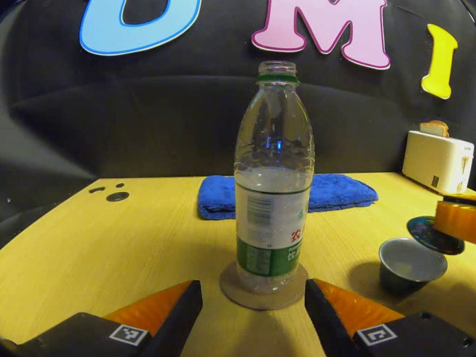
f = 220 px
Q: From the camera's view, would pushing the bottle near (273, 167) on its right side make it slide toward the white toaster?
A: no
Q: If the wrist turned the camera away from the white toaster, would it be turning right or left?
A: left
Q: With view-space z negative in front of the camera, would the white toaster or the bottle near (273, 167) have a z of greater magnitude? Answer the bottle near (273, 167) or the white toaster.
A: the white toaster
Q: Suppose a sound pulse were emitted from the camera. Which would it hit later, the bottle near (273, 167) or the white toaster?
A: the white toaster
